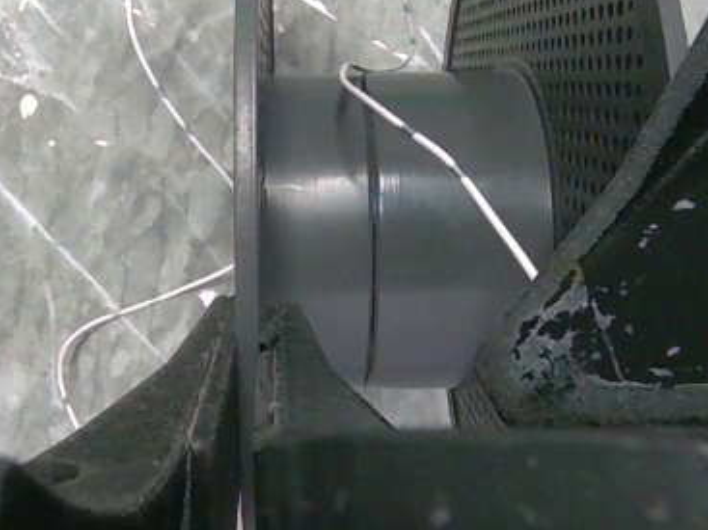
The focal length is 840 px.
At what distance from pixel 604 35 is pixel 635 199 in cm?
6.7

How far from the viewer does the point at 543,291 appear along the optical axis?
0.103 meters

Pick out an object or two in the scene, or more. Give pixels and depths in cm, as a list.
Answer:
- spool (325, 224): 17.5 cm

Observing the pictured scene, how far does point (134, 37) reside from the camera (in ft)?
0.973

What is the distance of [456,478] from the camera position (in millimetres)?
34

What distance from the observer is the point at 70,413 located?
0.302 m

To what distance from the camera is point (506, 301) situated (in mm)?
178

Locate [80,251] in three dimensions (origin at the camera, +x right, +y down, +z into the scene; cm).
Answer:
(-10.0, -0.5, 29.8)

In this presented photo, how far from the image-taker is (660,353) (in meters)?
0.088

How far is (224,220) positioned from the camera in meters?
0.311

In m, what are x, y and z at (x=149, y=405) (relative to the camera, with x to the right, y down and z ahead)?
(-0.023, 0.016, 0.095)

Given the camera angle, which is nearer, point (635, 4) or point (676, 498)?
point (676, 498)

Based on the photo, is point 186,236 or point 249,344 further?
point 186,236

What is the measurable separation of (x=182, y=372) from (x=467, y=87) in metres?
0.107

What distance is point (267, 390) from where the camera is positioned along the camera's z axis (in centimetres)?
10.1

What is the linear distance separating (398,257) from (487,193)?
2.3cm

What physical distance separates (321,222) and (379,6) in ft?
0.567

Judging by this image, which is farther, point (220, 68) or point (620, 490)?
point (220, 68)
